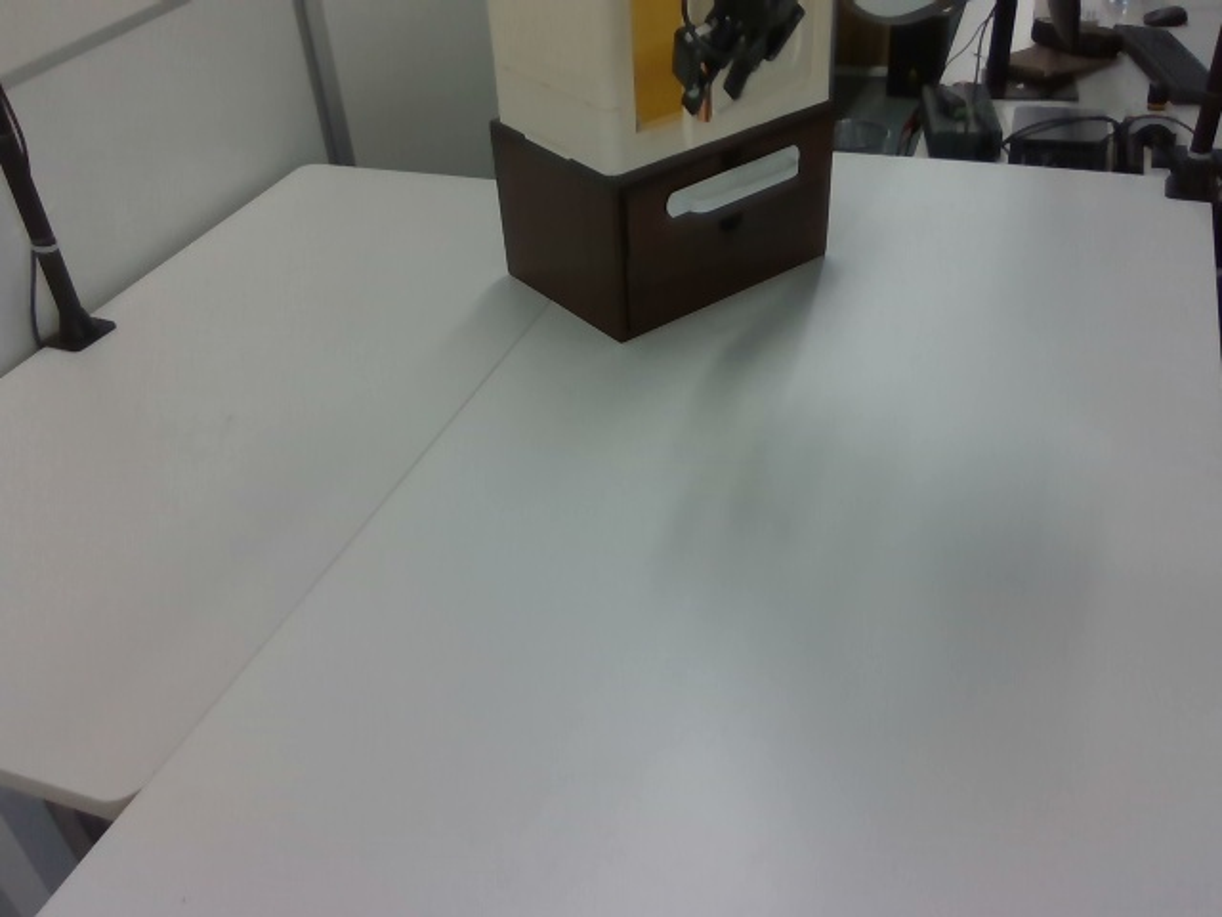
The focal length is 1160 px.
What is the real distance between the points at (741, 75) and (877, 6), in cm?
28.4
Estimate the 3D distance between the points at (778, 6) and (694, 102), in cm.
14.2
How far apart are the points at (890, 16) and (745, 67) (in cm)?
27.3
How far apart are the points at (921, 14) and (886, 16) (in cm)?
2.6
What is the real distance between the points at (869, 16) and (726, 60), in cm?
21.5
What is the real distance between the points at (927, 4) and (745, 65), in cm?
29.2
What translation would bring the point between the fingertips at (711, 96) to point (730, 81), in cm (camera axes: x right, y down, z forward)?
1.9, -1.6, 0.2
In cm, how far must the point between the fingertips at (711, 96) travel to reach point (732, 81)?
2.6
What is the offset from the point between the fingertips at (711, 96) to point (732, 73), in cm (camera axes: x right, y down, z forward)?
2.0, -2.1, -0.5
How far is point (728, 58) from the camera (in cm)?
108.1
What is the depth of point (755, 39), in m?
1.09
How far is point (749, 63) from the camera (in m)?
1.13
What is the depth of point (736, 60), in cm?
114.2
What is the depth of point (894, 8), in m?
0.87
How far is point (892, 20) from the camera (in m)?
0.89
